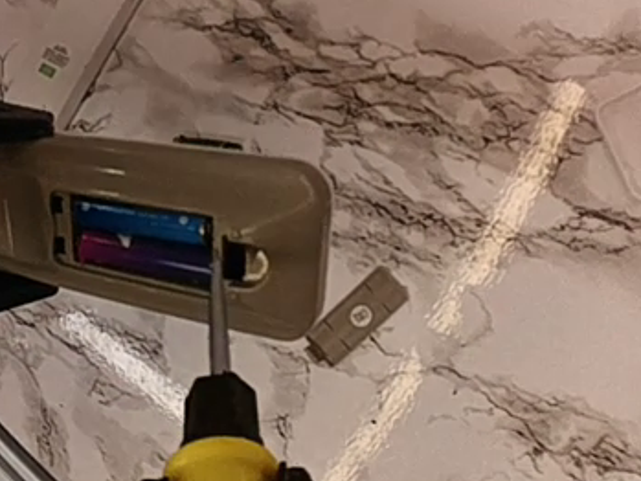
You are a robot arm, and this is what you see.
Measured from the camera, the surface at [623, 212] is thirty-one centimetres away.
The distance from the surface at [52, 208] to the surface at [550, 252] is twenty-five centimetres.
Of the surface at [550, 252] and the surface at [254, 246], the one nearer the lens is the surface at [254, 246].
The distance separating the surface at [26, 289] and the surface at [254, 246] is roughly eight centimetres.
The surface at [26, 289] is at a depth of nineteen centimetres.
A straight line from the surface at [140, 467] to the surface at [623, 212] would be thirty-one centimetres long.
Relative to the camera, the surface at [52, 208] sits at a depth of seventeen centimetres.
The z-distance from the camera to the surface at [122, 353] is thirty-seven centimetres.
